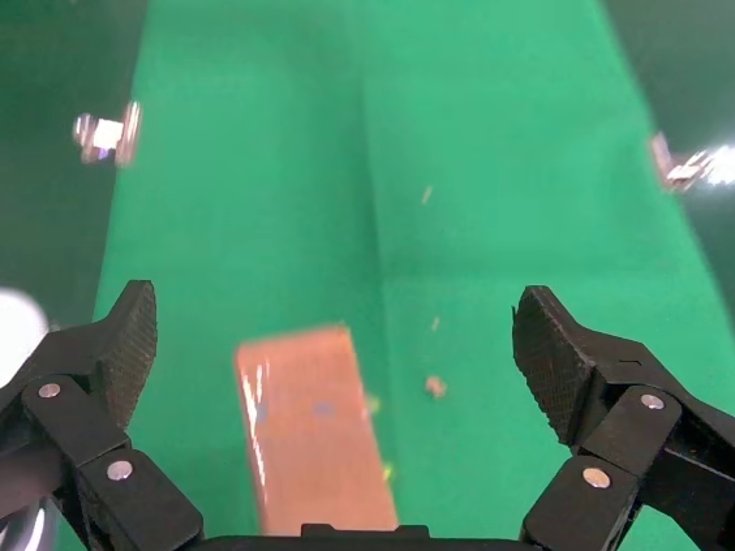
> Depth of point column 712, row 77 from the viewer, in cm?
66.6 centimeters.
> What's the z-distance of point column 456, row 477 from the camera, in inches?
17.5 inches.
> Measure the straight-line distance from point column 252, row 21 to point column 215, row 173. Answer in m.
0.222 meters.
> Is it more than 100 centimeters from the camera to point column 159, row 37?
Nope.
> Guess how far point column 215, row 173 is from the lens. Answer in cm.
55.5 centimeters.
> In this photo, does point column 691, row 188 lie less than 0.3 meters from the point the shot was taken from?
Nope.
